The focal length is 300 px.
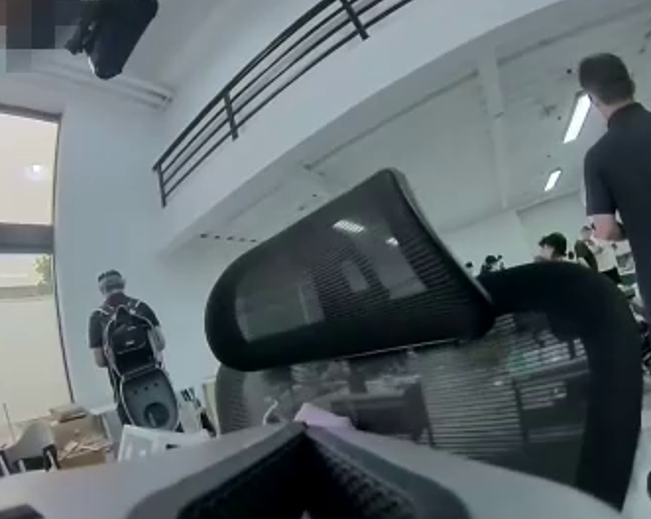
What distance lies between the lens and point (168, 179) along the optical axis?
312.6cm

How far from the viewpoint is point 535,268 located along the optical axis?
0.178 meters

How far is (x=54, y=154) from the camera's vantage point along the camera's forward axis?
2440 millimetres

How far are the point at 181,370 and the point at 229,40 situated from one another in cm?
353.9

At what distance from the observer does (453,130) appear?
2.572m

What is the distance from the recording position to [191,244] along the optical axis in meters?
3.390

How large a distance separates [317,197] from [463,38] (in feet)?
7.182

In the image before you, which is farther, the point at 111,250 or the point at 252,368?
the point at 111,250

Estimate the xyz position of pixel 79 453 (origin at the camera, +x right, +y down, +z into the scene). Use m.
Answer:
(-1.546, 1.205, 1.308)

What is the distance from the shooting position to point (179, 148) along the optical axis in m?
3.010

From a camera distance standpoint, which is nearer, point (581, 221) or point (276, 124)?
point (276, 124)

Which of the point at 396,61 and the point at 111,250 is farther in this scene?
the point at 111,250

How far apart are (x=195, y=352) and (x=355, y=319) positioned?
324.2cm

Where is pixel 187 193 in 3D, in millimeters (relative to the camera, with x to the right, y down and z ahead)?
(-1282, -629, 2610)

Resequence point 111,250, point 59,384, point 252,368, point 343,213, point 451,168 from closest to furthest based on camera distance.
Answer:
point 343,213
point 252,368
point 59,384
point 111,250
point 451,168

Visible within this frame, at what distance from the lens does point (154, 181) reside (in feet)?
10.456

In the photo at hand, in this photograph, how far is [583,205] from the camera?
4.098 m

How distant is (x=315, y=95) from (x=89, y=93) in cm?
301.7

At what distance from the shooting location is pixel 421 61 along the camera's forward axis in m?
1.463

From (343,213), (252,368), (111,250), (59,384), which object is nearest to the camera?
(343,213)

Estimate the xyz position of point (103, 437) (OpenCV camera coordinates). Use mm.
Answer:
(-1565, 1242, 1577)

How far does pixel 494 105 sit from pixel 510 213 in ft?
10.836

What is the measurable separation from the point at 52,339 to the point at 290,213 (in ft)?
9.249
